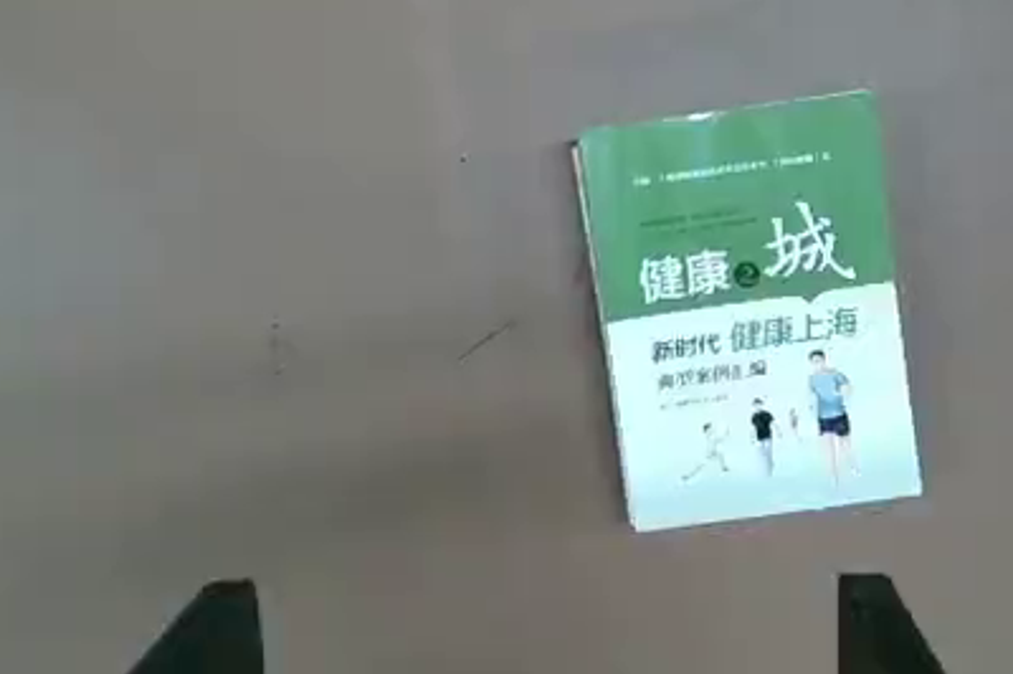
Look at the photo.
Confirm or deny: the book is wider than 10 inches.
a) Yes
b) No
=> b)
